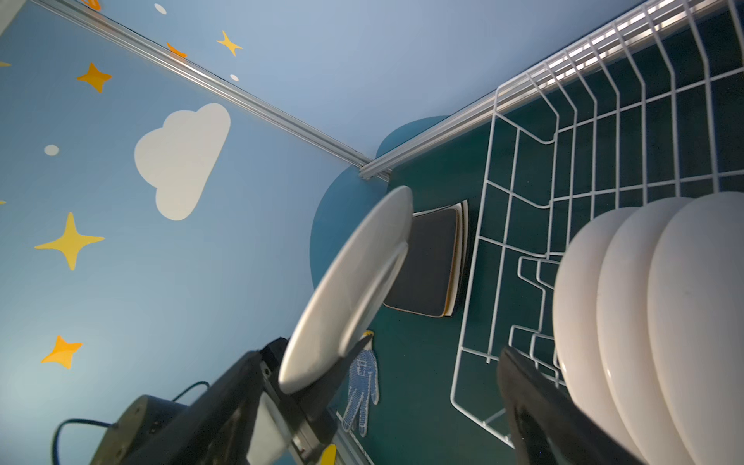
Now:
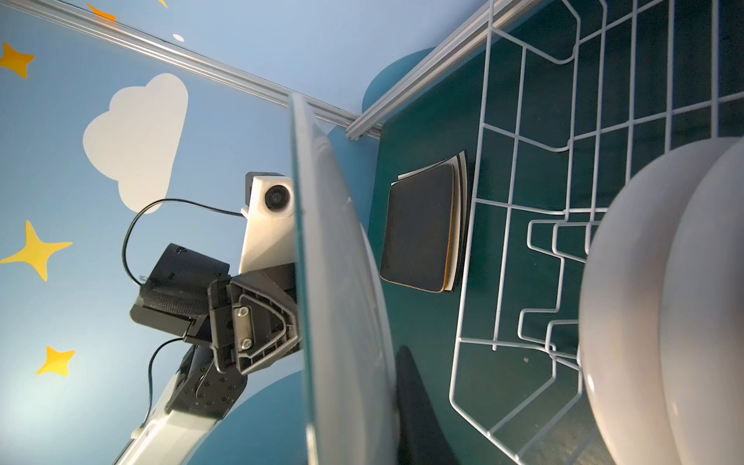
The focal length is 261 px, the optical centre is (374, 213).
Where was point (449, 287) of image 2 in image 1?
[449, 313]
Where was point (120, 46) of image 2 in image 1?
[182, 77]
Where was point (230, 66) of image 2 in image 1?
[270, 105]
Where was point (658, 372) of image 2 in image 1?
[597, 334]
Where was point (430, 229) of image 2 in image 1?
[434, 261]
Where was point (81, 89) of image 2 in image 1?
[143, 107]
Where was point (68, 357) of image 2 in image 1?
[75, 349]
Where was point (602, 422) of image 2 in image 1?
[567, 372]
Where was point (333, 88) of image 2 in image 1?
[355, 134]
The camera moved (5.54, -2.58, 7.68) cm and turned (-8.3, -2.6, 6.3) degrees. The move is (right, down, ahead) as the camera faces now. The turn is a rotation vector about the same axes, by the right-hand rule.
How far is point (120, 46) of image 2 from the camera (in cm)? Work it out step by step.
In image 1: (182, 77)
Lens distortion: small, but non-square pixels can throw off triangulation
Estimated depth ≈ 58.2 cm
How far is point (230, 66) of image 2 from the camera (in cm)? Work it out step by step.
In image 1: (270, 105)
Lens distortion: small, but non-square pixels can throw off triangulation
Estimated depth ≈ 65.5 cm
